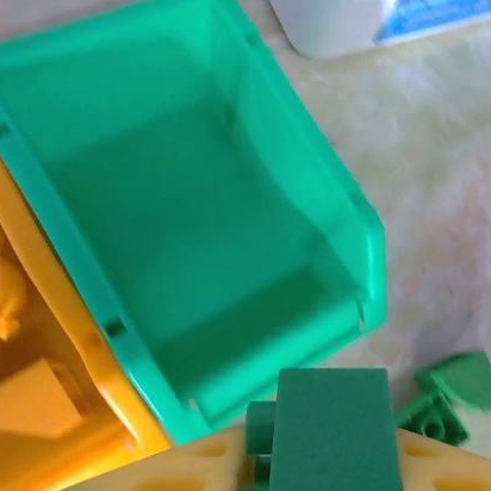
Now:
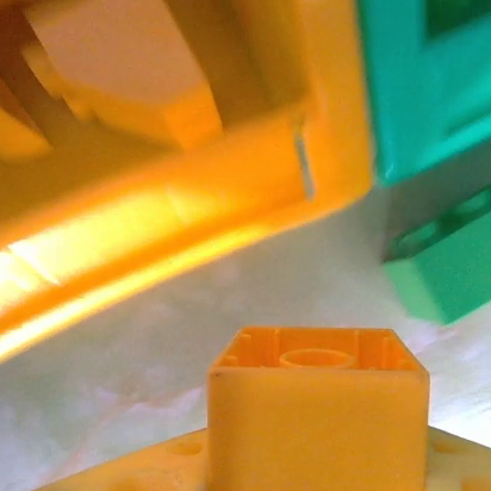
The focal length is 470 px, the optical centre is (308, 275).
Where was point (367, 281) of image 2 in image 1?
hidden
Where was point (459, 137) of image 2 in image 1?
[218, 423]
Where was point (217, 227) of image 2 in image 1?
out of view
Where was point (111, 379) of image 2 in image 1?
out of view
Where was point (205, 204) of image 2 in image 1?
out of view
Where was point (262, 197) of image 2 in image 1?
hidden
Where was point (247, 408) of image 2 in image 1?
out of view
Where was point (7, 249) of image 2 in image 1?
out of view
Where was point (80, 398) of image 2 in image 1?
out of view
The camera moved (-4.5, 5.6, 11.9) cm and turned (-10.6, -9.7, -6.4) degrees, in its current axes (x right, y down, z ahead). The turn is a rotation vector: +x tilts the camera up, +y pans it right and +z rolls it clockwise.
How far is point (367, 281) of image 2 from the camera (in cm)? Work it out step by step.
Same point in image 1: hidden, so can't triangulate
Depth ≈ 14.3 cm
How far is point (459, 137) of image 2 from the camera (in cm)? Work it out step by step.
Same point in image 1: (218, 423)
Lens distortion: small
Corrected for the turn = (218, 423) rotated by (10.6, 9.7, 6.4) degrees = (290, 324)
Shift in y = 324 − 137 = 187 px
Pixels from centre = 324 − 275 = 49 px
Depth = (focal length × move down − pixels from centre × move ahead) / shift = (470 × 5.6 − 49 × 11.9) / 187 = (2632 − 583.1) / 187 = 2048.9 / 187 = 11.0 cm
